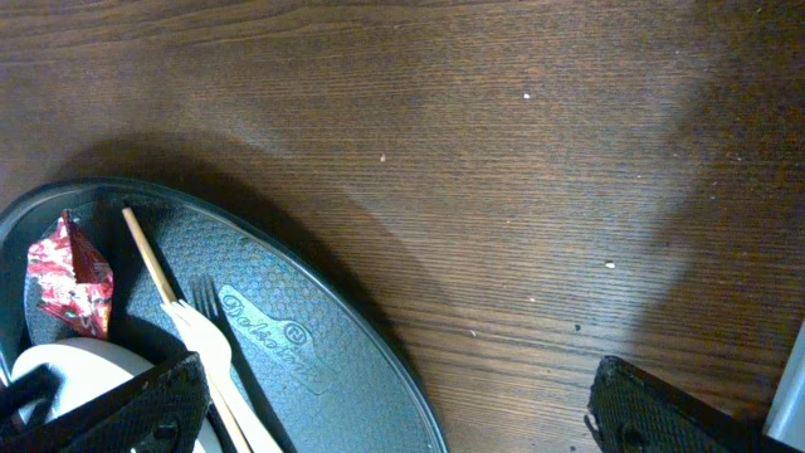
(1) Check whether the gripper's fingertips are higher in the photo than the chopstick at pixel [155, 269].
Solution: no
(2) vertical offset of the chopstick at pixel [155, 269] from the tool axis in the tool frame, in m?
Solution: down: 0.056 m
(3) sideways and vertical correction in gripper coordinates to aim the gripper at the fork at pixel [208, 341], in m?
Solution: left: 0.120 m; down: 0.100 m
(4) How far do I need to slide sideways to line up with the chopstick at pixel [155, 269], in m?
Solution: left: 0.149 m
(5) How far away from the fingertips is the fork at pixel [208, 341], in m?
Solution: 0.202 m
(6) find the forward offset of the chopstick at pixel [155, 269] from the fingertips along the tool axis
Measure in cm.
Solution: 14.0 cm
